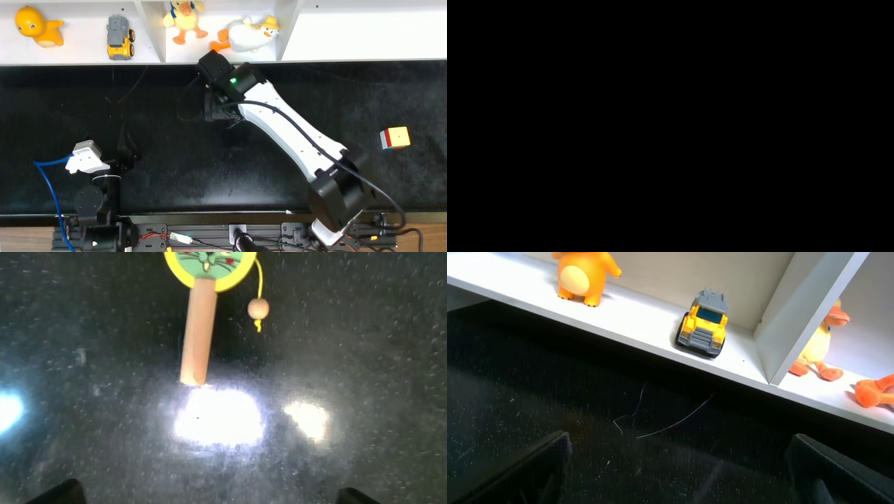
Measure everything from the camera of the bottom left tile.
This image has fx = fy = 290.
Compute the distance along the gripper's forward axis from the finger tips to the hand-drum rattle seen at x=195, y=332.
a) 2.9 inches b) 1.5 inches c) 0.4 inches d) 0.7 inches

a

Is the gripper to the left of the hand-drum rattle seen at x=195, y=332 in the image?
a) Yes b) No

b

